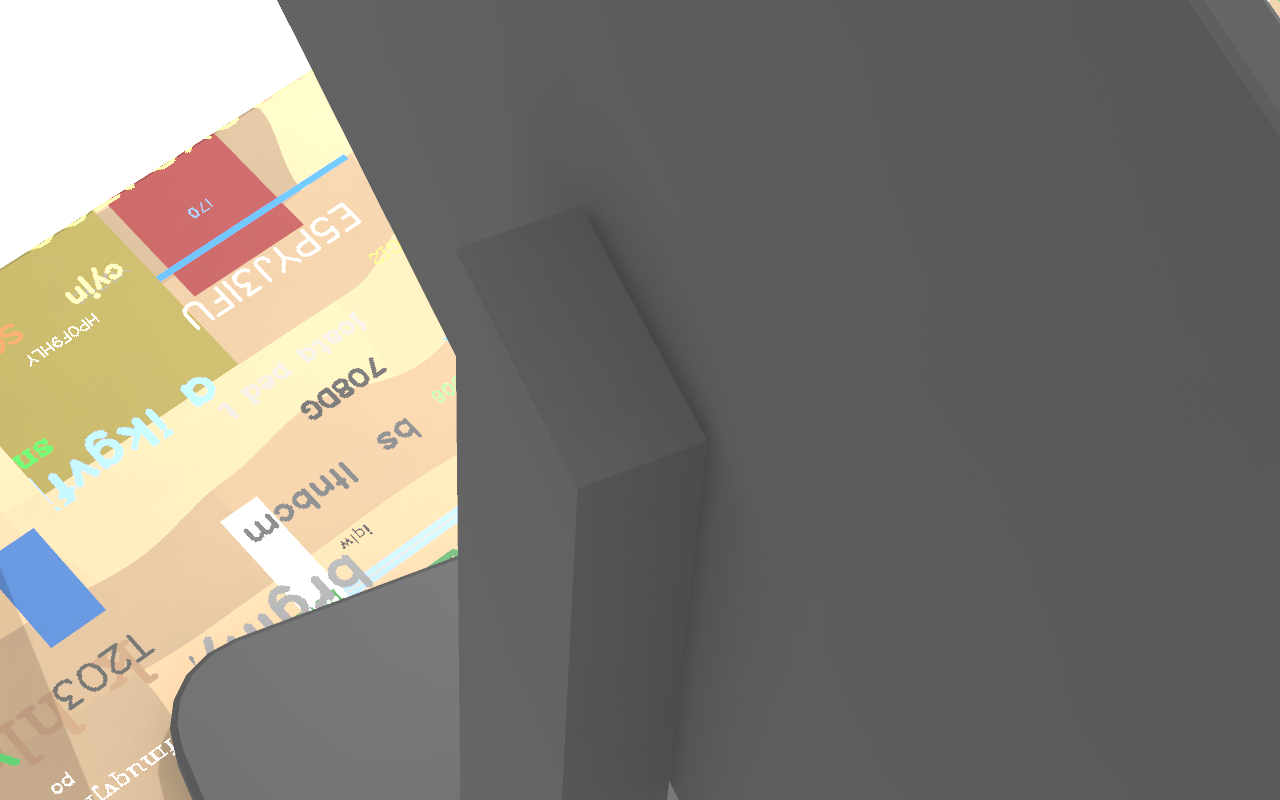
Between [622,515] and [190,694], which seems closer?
[622,515]

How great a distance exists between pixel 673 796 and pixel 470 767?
88mm

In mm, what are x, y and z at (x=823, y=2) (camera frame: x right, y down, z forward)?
(25, -55, 465)

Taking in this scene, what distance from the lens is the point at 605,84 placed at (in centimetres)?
58.0

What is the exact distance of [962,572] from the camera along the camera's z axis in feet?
1.615

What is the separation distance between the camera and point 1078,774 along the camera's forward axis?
0.475 metres

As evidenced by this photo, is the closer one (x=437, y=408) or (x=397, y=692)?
(x=397, y=692)

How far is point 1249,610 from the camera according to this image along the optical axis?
400mm

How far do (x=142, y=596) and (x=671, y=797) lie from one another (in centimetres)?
15.2

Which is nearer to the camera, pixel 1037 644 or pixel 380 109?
pixel 1037 644

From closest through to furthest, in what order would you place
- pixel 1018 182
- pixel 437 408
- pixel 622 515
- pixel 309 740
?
pixel 1018 182 < pixel 622 515 < pixel 309 740 < pixel 437 408

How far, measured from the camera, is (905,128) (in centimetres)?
45.2

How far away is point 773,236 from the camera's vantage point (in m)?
0.521

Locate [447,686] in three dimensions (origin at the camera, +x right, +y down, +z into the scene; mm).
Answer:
(-50, 74, 865)

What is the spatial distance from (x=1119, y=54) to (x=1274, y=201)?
0.107 feet

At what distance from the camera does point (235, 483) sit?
906 millimetres

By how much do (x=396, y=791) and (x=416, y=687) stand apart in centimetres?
3.0

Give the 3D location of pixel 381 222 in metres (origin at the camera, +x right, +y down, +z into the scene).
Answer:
(-0.073, -0.050, 0.953)

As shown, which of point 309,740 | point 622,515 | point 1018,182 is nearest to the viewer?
point 1018,182

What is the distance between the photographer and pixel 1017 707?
1.608ft

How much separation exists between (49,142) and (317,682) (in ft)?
4.235

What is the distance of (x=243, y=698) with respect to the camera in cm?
86.0

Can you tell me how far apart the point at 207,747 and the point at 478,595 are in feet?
0.581
